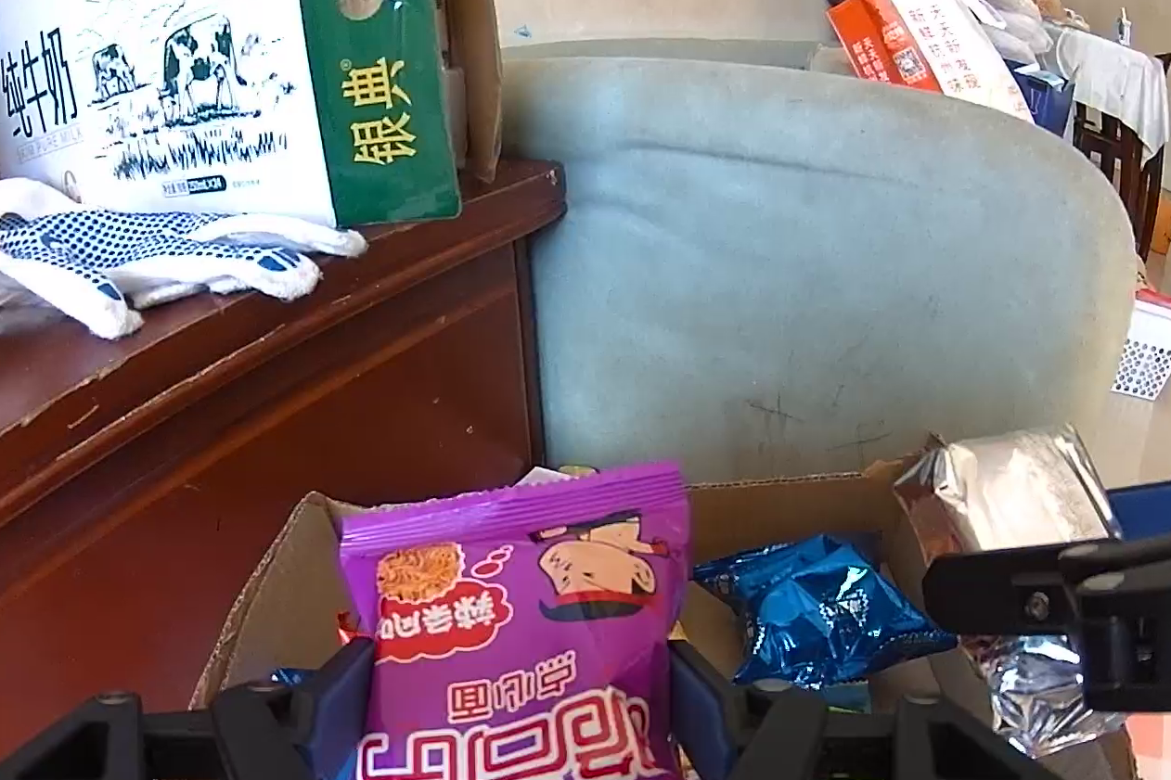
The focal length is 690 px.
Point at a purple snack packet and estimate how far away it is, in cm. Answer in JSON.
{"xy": [521, 613], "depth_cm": 14.1}
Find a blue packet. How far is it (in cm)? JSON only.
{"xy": [826, 621], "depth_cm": 23.5}
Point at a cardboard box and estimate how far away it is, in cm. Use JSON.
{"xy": [223, 40], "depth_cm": 22.6}
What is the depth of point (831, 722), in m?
0.089
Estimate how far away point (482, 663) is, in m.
0.134
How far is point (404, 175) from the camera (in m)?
0.246
